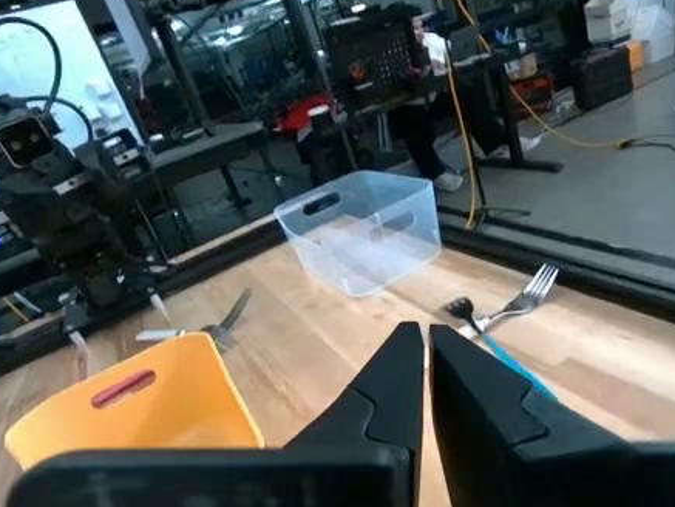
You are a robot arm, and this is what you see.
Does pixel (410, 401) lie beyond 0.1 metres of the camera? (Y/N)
N
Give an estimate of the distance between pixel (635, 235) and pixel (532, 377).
2.20 metres
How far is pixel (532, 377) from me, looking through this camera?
0.34 metres
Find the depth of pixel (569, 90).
4.54 metres
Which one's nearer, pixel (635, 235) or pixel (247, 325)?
pixel (247, 325)
